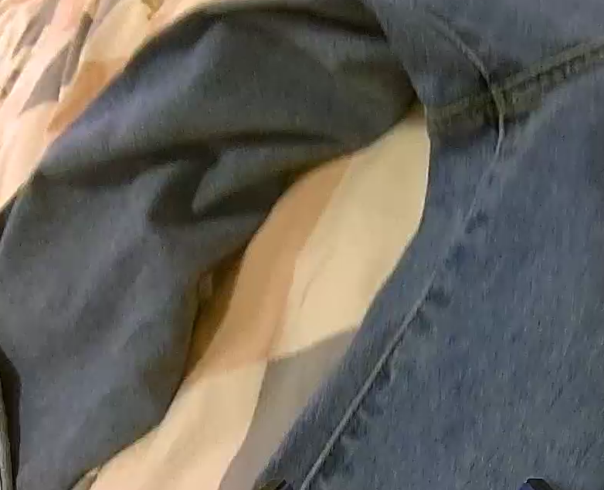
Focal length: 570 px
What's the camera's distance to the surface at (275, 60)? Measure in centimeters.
25.3 cm
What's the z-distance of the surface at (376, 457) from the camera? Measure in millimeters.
190 mm
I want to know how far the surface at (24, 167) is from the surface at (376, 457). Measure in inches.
16.9 in
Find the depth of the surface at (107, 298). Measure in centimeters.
29.7 cm
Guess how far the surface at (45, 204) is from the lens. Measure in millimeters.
307 mm
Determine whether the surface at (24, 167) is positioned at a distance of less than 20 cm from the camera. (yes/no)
no
